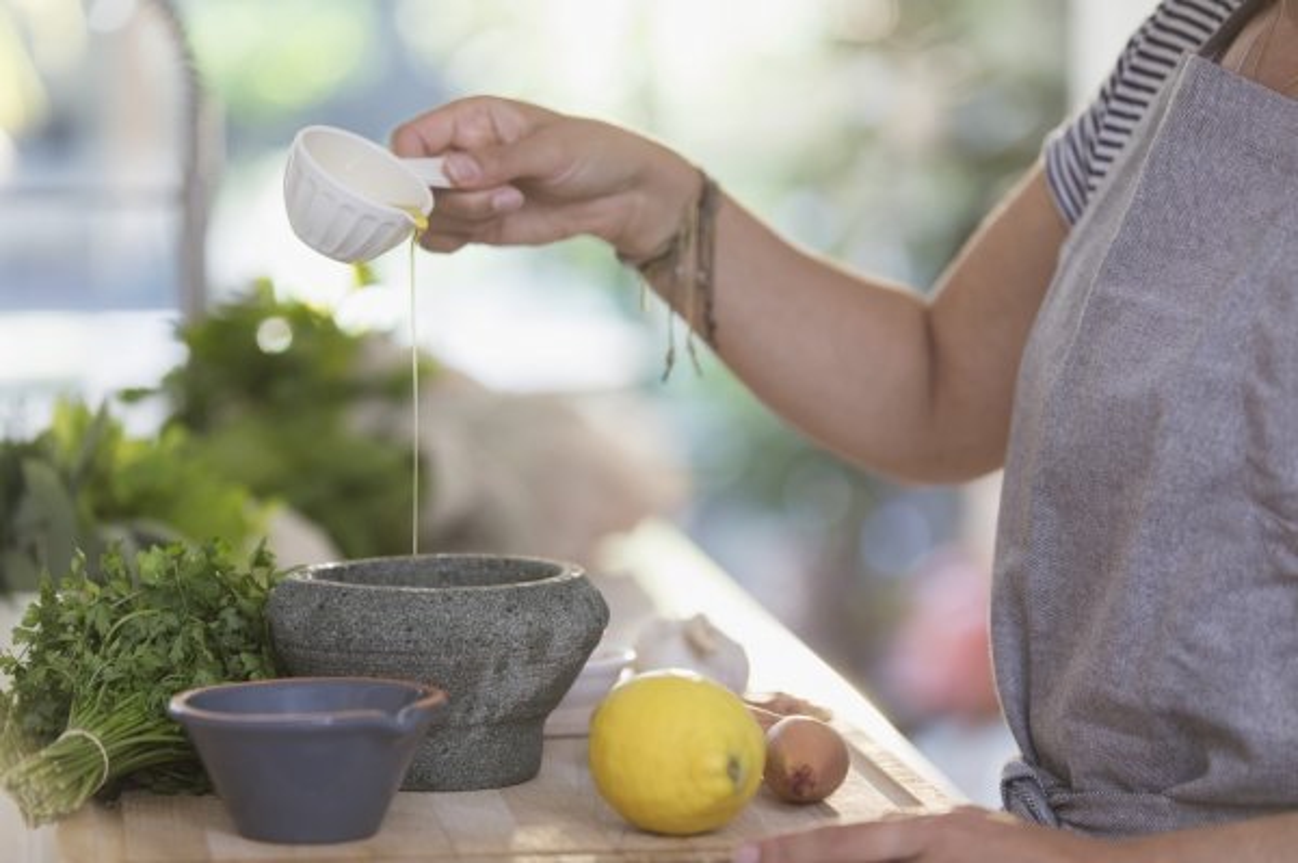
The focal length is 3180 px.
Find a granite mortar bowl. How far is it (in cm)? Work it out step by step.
Pixel: (448, 649)
Edge pixels: (271, 598), (570, 684)
Span in the image = √((570 - 271)² + (684 - 598)²) = 311 px
Physical span ≈ 13.6 cm
Depth = focal length · physical span / span in the image = 3180 · 13.6 / 311 = 139.1 cm
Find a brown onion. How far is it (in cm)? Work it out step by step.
Pixel: (805, 760)
Edge pixels: (777, 723), (831, 792)
Span in the image = √((831 - 777)² + (792 - 723)²) = 88 px
Physical span ≈ 3.8 cm
Depth = focal length · physical span / span in the image = 3180 · 3.8 / 88 = 137.3 cm
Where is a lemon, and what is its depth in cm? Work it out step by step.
Pixel: (676, 751)
Edge pixels: (591, 721), (760, 784)
Span in the image = √((760 - 591)² + (784 - 721)²) = 180 px
Physical span ≈ 7.6 cm
Depth = focal length · physical span / span in the image = 3180 · 7.6 / 180 = 134.3 cm
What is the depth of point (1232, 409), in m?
1.384
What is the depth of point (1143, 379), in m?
1.418
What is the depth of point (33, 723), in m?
1.412
